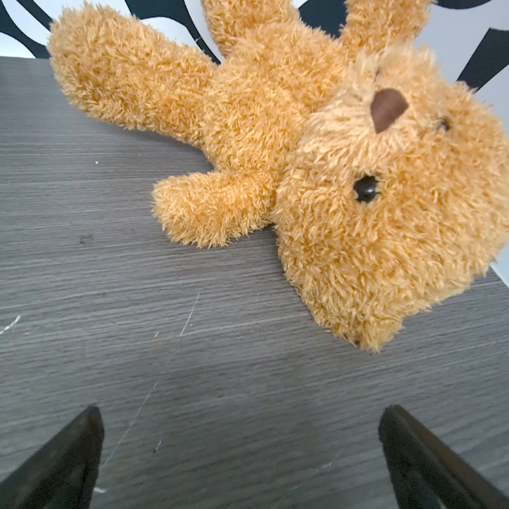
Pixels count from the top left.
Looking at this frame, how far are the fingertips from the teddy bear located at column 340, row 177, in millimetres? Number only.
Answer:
107
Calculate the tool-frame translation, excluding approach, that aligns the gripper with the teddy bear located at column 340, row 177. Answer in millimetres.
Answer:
48 to the right and 59 up
